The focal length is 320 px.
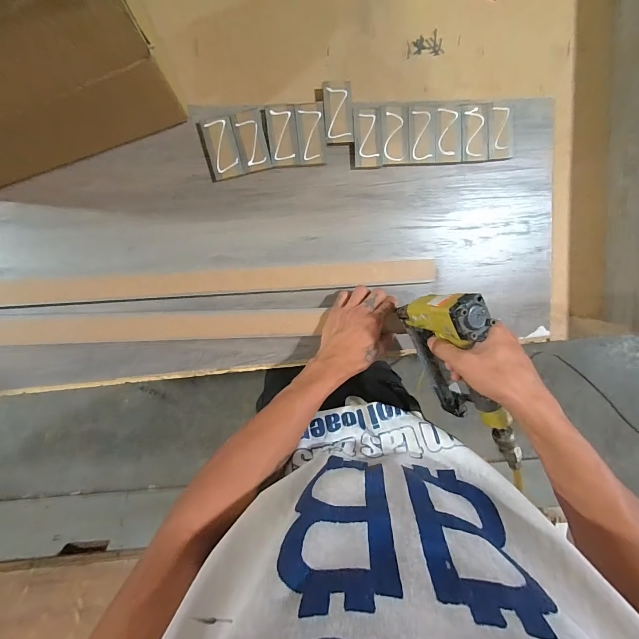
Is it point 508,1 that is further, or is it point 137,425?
point 137,425

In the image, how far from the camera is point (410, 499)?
27.6 cm

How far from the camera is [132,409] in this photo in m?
1.31

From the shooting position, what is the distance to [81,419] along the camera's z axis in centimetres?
131.6

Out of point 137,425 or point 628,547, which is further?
point 137,425

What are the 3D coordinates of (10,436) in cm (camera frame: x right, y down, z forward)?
(-123.4, 46.7, 127.6)

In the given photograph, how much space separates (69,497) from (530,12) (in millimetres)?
2000

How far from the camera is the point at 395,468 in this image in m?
0.32

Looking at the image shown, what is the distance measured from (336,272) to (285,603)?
1.222 ft

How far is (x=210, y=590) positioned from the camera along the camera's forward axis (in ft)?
0.75

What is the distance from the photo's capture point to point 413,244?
48.8 cm

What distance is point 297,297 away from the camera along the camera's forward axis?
47.2 centimetres

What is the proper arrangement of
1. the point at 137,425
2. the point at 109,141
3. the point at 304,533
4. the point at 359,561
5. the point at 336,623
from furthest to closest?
the point at 137,425
the point at 109,141
the point at 304,533
the point at 359,561
the point at 336,623

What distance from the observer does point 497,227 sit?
1.673 ft

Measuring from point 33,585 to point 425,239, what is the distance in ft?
4.96

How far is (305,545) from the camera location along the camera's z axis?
0.764 feet

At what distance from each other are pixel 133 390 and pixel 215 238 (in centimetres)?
111.1

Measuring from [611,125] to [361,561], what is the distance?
0.69m

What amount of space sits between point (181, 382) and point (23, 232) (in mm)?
976

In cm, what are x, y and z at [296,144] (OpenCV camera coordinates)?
(-3.2, -24.7, 45.1)

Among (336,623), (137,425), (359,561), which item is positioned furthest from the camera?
(137,425)

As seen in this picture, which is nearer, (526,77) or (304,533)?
(304,533)

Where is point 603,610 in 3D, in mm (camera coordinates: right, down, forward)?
(189, 193, 212)
